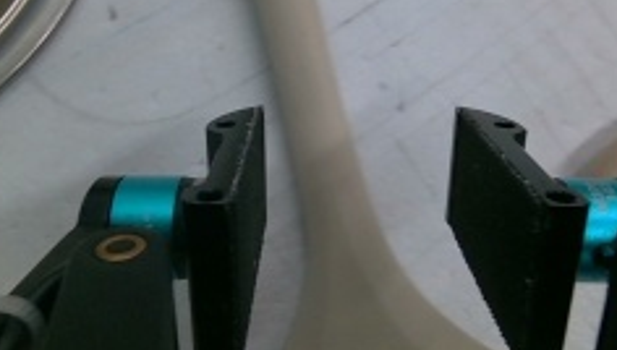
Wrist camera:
Looking at the spot at 492,205 and the spot at 239,3, what sits nearer the lens is the spot at 492,205.
The direct distance between the spot at 223,257 and the spot at 393,48 works out to 8.7 cm.
As the crow flies, the spot at 322,105 to the spot at 239,3 is 3.1 cm.
Of the pair the spot at 223,257 and the spot at 576,66, the one farther out is the spot at 576,66.
The vector from the spot at 576,66 to the spot at 30,299 has a length of 14.7 cm.
